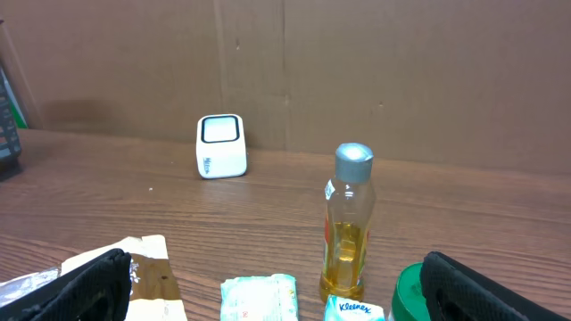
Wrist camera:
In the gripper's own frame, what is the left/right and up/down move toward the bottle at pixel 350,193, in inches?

2.2 inches to the right, then 2.2 inches down

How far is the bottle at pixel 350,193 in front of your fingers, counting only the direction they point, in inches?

5.4 inches

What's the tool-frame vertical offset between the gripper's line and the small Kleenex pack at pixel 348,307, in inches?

6.3 inches down

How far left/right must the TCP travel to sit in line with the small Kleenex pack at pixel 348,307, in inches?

2.3 inches to the right

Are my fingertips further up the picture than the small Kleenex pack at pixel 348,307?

yes

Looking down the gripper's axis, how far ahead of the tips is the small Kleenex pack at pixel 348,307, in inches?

4.3 inches

